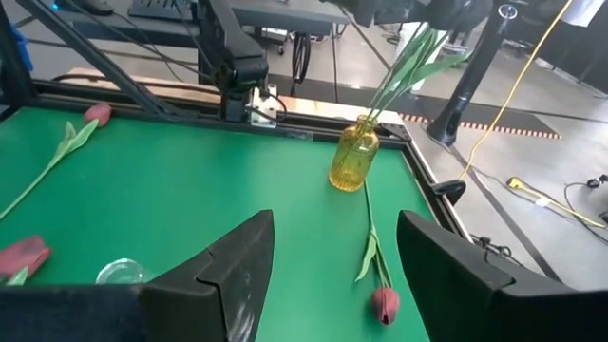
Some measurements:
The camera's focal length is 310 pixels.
Q1. Calculate the gripper-frame translation, excluding approach, that aligns the gripper with the leaf at (x=370, y=252). A rough figure will do.
A1. 74 millimeters right; 193 millimeters down

Q2. Horizontally speaking, is the yellow vase right of the tool tip? Reply YES or NO.
A2. YES

Q3. How far is the yellow vase in front of your fingers, counting only the gripper's forward direction? A rough figure will do.
A3. 377 millimeters

